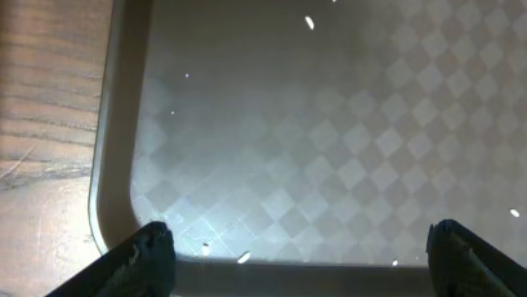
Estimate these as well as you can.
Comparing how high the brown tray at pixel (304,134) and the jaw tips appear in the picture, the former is higher.
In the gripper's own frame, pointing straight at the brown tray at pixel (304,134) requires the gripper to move down.
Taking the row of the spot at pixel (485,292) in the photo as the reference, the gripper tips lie above it.
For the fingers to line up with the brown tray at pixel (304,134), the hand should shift 0.4 cm to the right.
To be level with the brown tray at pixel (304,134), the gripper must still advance 10.1 cm.
